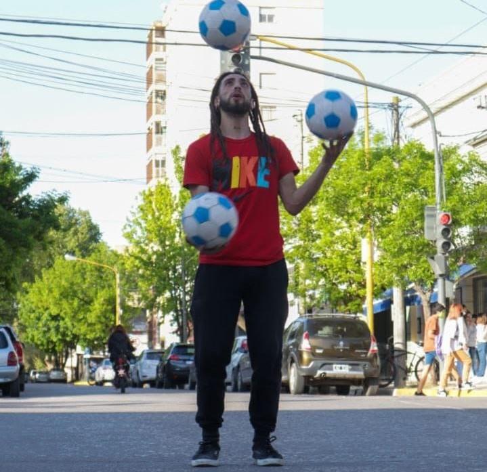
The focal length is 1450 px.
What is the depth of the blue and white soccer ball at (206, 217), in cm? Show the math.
Edge pixels: (210, 191), (210, 249)
Actual size ~ 28.0 cm
Size in pixels = 249 - 191 = 58 px
Depth = focal length * actual size / size in pixels = 1450 * 28.0 / 58 = 700.0 cm
